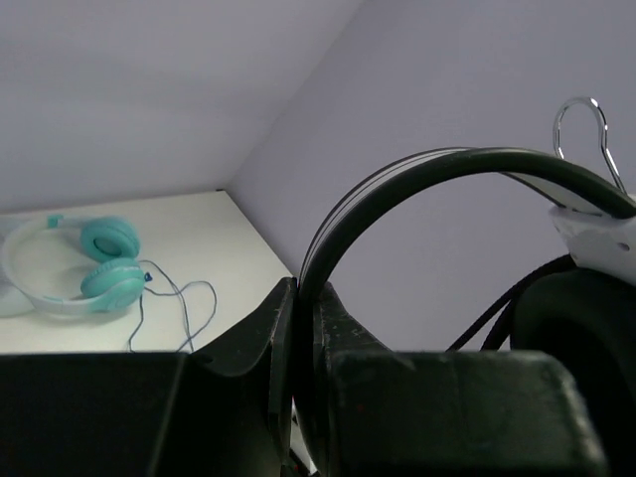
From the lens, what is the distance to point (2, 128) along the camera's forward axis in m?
0.486

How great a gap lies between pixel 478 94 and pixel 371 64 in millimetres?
226

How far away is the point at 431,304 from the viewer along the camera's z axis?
844 mm

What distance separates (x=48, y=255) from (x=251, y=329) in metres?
0.631

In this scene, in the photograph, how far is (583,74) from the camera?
63.3 centimetres

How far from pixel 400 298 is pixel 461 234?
0.198 m

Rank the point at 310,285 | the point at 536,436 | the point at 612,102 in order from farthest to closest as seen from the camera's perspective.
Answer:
the point at 612,102
the point at 310,285
the point at 536,436

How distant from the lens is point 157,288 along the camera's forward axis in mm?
682

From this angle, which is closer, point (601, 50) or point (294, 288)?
point (294, 288)

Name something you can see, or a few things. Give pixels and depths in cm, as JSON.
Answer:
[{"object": "black headband", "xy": [417, 169], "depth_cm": 11.2}]

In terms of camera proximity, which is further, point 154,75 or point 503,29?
point 503,29

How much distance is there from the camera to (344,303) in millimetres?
943

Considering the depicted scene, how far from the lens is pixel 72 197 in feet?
2.183

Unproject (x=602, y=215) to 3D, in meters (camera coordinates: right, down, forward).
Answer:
(0.097, -0.010, 0.133)

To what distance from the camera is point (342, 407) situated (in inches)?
1.21

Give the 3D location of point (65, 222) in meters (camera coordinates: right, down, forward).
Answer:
(-0.408, -0.035, 0.615)

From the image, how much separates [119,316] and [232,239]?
1.149 ft

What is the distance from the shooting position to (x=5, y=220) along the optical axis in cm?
57.1
